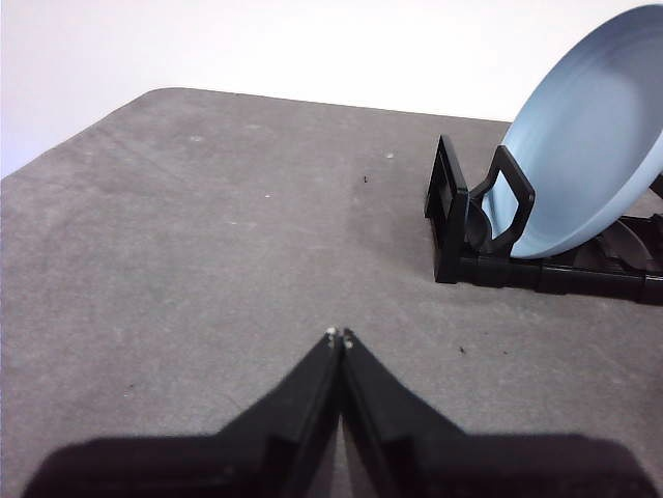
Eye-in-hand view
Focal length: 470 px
Input: quick q: the point at x=351, y=464 farther from cam than the blue plate near x=589, y=134? Write 1 for yes and 0 for no.
Output: 0
Input: The point at x=348, y=20 to the blue plate near x=589, y=134, how far (inches)?
Output: 16.6 inches
Input: Which sits further from the lens, the point at x=348, y=20 or the point at x=497, y=253?
Output: the point at x=348, y=20
